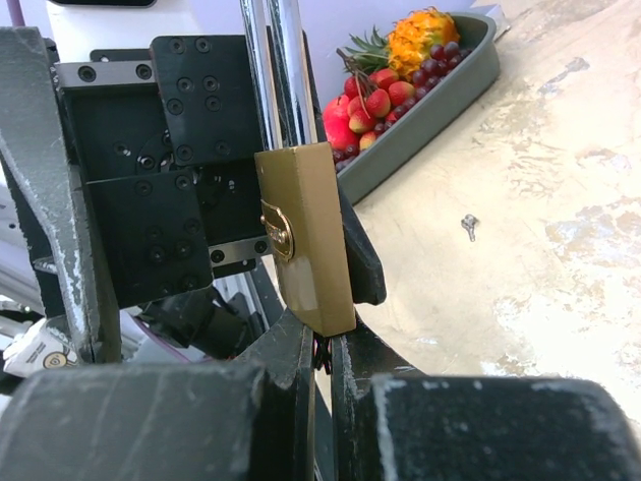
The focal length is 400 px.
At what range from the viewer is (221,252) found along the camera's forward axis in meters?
0.18

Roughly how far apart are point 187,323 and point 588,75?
53.2cm

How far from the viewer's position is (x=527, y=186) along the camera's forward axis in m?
0.39

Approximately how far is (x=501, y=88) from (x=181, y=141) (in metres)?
0.49

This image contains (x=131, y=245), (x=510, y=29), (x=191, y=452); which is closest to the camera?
(x=191, y=452)

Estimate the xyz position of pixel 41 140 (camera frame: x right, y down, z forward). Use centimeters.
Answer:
(-8.2, -2.9, 11.9)

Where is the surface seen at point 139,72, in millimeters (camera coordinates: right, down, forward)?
(-70, -65, 157)

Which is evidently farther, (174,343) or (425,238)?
(174,343)

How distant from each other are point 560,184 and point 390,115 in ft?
0.96

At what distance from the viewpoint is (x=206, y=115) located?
0.525ft

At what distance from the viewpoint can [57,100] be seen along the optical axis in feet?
0.43

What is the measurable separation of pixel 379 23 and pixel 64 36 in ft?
2.28

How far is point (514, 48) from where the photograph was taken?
1.822ft

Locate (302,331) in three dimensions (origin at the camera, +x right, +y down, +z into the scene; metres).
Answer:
(-0.004, 0.022, 0.099)

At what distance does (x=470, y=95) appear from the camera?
526 millimetres

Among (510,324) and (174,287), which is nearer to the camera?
(174,287)

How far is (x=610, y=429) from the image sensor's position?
30mm

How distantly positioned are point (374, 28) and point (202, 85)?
2.118 feet

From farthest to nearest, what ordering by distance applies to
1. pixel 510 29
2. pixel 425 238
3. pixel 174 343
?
1. pixel 510 29
2. pixel 174 343
3. pixel 425 238

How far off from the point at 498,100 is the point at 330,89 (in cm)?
33.8

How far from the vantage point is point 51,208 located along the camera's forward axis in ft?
0.35

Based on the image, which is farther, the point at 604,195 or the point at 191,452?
the point at 604,195

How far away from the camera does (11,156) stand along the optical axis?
0.11 metres
